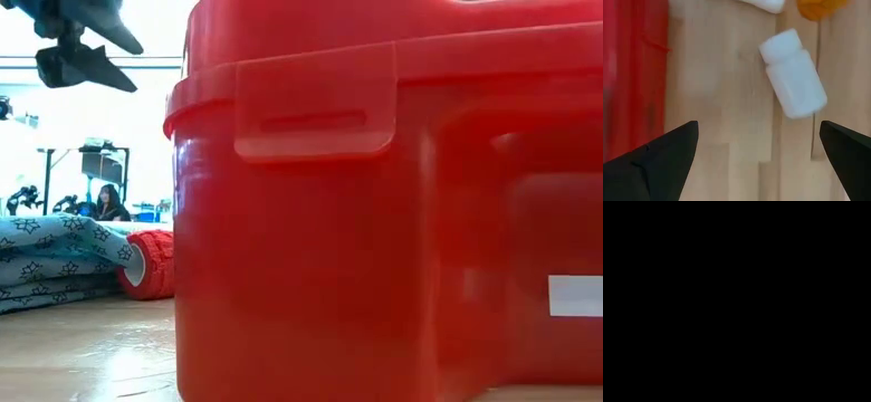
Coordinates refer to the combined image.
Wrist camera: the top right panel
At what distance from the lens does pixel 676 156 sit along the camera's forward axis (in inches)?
3.12

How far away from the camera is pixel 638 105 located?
121 millimetres

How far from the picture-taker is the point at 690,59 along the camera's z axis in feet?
0.587

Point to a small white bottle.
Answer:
[794,74]

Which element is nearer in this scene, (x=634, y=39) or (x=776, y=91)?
(x=634, y=39)

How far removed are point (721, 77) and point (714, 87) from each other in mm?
13

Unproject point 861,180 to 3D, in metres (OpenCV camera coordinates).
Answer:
(0.052, 0.034, 0.073)

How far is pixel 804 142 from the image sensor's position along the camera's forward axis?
0.191 metres

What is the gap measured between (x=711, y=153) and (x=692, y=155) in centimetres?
9.5

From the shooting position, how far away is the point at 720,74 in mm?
182

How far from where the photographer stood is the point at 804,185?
19.6cm

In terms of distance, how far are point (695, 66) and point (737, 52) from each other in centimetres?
4.4

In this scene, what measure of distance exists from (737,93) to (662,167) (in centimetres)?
12.3

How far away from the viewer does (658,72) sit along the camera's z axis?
0.511ft

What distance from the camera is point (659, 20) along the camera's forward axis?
0.152m

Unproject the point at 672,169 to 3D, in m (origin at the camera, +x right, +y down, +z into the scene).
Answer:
(-0.027, 0.029, 0.077)

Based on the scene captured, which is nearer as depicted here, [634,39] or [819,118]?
[634,39]
